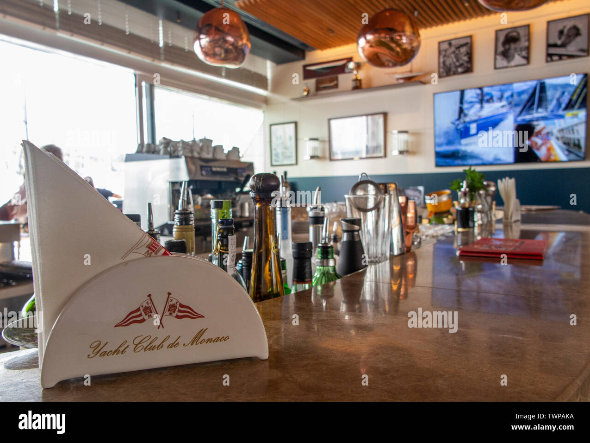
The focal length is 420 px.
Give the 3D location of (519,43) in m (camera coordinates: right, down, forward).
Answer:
(3.00, -2.36, 5.64)

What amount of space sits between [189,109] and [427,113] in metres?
3.58

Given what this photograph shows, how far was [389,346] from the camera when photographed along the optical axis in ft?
1.82

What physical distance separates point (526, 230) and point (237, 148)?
306 cm

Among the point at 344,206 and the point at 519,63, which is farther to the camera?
the point at 519,63

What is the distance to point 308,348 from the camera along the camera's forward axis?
1.80 ft

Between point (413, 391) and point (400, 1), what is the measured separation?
533cm

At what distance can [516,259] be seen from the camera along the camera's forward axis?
4.38 ft

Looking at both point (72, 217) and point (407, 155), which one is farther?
point (407, 155)

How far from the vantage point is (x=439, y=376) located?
46 cm

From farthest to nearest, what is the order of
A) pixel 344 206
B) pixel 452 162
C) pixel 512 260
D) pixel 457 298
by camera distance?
pixel 452 162
pixel 344 206
pixel 512 260
pixel 457 298

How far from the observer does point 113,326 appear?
449 mm

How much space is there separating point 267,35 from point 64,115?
3.31 m

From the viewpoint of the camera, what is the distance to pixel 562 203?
18.1 ft

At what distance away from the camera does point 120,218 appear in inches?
17.9

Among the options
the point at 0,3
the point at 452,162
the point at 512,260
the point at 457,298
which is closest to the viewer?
the point at 457,298

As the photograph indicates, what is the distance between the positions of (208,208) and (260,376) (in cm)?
360

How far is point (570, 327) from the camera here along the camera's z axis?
25.2 inches

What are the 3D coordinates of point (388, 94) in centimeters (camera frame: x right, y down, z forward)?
(146, -199, 666)

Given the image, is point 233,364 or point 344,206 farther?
point 344,206

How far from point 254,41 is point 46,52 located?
294cm

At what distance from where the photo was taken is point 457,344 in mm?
561

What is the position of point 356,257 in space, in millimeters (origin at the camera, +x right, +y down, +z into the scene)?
(173, 102, 1188)
